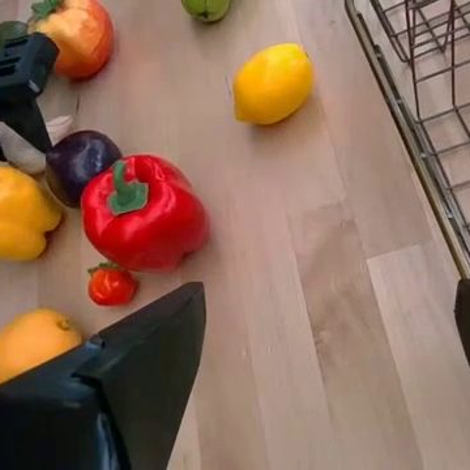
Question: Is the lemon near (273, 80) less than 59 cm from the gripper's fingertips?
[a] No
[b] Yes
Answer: b

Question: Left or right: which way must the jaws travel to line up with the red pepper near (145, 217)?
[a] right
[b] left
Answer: b

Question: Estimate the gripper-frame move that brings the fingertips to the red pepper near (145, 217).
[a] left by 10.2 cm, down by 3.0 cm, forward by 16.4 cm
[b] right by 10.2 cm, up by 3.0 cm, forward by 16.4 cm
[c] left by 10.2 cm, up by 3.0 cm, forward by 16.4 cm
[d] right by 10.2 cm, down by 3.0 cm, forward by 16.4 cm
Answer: a

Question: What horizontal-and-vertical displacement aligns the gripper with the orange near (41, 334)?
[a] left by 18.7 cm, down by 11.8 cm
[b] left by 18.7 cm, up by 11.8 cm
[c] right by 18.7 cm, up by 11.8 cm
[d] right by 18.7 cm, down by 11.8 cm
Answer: a

